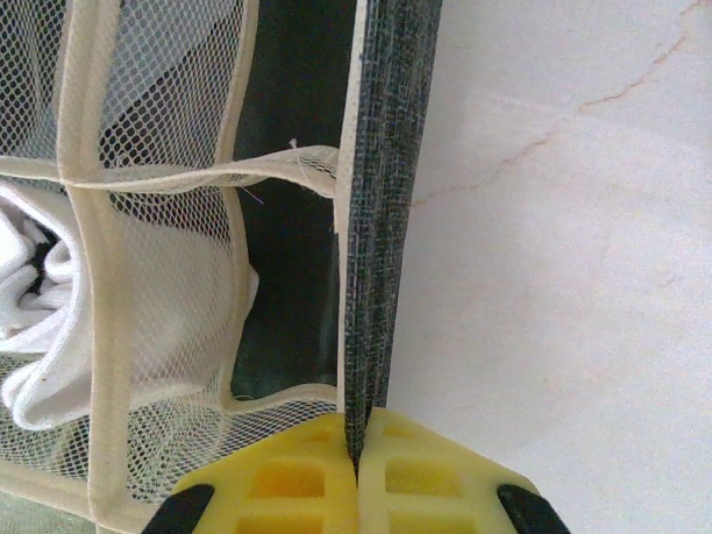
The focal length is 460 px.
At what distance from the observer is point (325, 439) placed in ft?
0.26

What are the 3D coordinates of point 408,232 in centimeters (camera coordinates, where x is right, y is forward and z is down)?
(1.9, 16.5, -1.3)

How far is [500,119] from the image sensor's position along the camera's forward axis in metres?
0.15

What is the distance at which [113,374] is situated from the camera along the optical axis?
109 mm

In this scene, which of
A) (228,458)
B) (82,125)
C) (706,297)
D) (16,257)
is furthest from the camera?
(706,297)

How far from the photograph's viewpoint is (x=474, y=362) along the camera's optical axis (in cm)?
16.7

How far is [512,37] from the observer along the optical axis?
0.15 m

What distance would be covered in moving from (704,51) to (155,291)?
0.17m

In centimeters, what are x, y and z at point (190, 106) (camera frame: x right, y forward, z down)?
(-4.9, 13.3, -4.7)

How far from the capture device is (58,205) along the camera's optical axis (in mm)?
109

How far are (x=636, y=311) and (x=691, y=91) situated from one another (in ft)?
0.23

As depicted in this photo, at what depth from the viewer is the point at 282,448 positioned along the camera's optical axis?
0.07 meters

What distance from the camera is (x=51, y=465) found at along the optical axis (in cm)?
12.6

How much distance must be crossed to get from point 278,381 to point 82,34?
129 millimetres

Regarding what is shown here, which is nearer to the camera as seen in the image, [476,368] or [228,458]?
[228,458]

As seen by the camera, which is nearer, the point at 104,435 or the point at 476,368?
the point at 104,435

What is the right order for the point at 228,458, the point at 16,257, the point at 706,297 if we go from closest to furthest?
the point at 228,458, the point at 16,257, the point at 706,297

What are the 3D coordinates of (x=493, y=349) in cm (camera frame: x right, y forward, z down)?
(4.9, 16.4, 3.0)

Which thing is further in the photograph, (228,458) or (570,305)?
(570,305)

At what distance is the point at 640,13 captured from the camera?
138 mm

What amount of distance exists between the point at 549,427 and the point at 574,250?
6.4cm

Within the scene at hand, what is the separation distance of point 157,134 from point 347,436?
0.10m

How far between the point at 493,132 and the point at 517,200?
24mm
